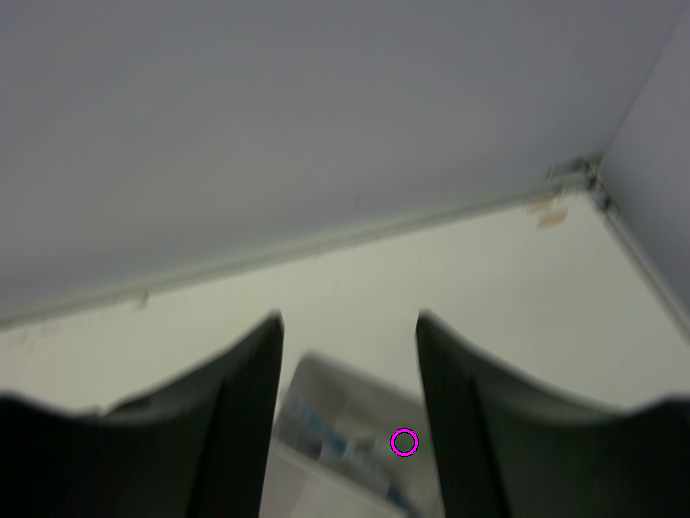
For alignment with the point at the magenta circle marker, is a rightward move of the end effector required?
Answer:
yep
